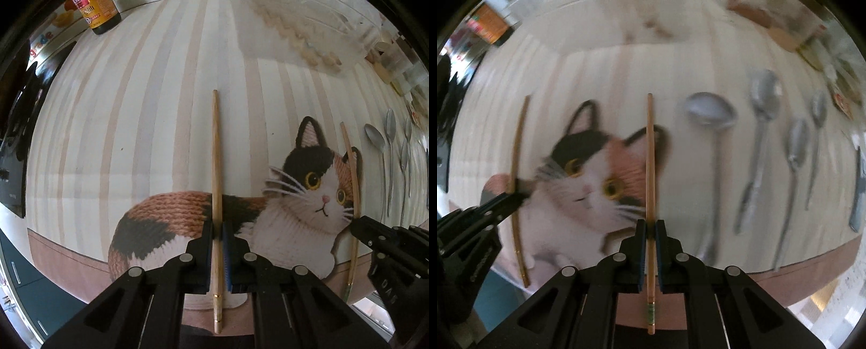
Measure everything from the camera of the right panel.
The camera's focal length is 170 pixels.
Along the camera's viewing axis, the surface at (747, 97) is 4.4 in out.
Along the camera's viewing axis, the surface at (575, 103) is 5.0 in out.
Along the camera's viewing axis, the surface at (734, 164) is 4.6 in out.
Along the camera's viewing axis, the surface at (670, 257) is 3.1 in out.
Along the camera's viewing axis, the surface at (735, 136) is 4.6 in out.
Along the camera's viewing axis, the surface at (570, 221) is 5.2 in out.
